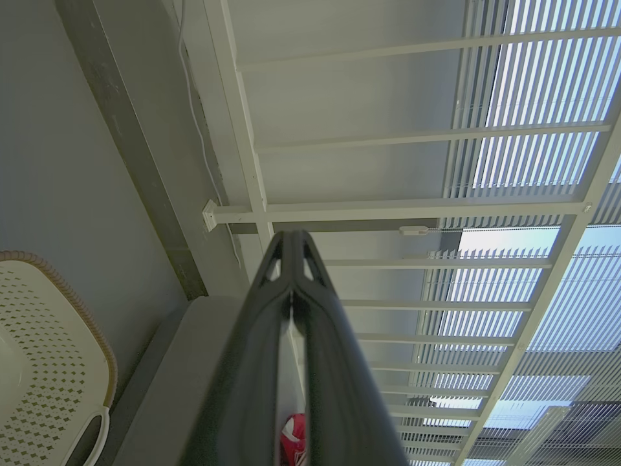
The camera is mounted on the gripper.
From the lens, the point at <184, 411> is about 537 millimetres away.
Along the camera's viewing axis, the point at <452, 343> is 1207 millimetres out.
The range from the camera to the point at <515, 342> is 1125 millimetres.
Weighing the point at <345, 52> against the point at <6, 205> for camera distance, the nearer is the point at <6, 205>.
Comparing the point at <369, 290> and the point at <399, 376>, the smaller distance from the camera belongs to the point at <369, 290>.
